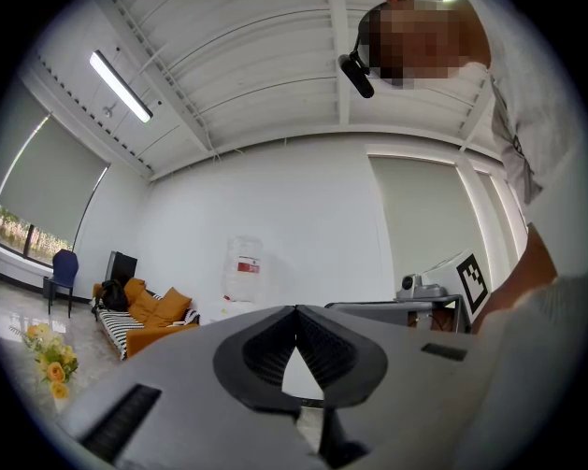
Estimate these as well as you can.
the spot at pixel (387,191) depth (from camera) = 134 cm.
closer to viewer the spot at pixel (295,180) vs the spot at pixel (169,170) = The spot at pixel (295,180).
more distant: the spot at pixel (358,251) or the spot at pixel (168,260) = The spot at pixel (168,260).
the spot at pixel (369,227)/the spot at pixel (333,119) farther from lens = The spot at pixel (333,119).
